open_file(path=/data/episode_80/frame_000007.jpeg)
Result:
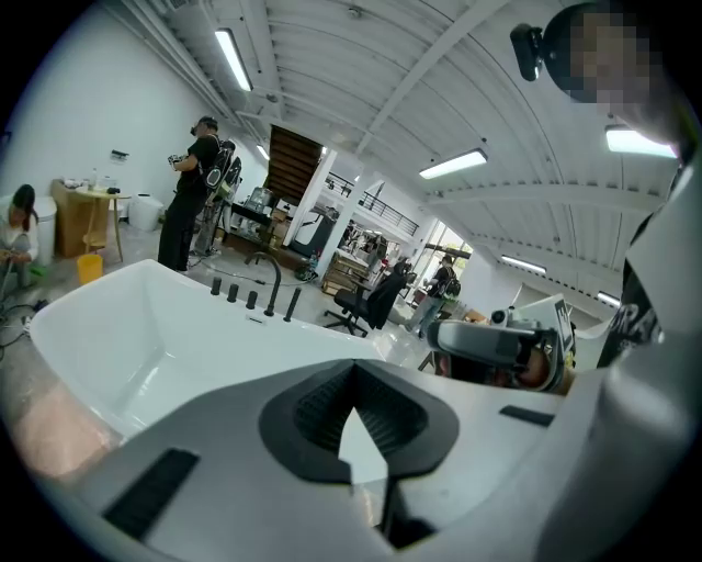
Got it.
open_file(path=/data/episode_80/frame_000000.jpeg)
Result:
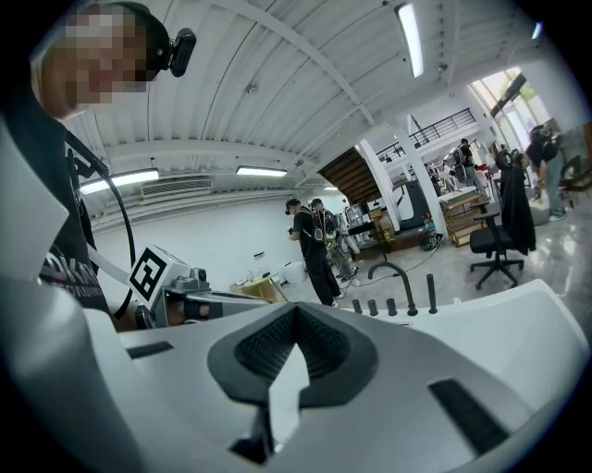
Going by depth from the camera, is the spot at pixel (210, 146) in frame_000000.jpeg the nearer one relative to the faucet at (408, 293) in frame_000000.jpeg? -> no
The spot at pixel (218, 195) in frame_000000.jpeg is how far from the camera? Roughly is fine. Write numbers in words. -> two hundred fifty-three centimetres
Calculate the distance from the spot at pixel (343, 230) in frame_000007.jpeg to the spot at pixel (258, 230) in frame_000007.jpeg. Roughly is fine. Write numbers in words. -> one hundred sixty-three centimetres
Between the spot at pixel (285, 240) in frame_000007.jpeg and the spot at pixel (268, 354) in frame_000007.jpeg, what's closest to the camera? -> the spot at pixel (268, 354) in frame_000007.jpeg
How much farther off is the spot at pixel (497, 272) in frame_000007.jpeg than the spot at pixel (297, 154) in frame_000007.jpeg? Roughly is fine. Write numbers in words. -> eighty-two centimetres
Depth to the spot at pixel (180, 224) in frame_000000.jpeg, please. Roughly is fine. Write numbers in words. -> two hundred thirty centimetres
